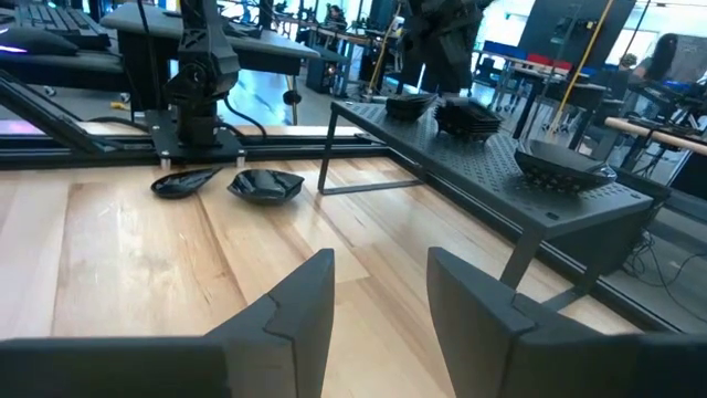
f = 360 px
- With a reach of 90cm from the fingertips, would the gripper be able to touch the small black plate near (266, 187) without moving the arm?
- yep
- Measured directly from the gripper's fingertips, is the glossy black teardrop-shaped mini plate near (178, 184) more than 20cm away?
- yep
